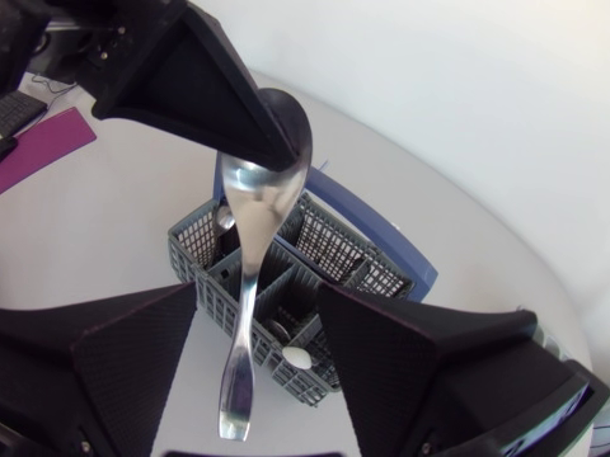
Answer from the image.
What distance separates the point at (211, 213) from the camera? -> 0.304 metres.
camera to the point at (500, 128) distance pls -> 0.507 metres.
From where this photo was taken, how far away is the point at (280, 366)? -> 0.236 metres.
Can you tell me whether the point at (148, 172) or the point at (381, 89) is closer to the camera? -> The point at (148, 172).
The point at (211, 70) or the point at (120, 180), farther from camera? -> The point at (120, 180).
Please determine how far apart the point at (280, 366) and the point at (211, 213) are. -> 0.175 metres.
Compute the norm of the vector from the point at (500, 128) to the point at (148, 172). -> 0.737 metres.
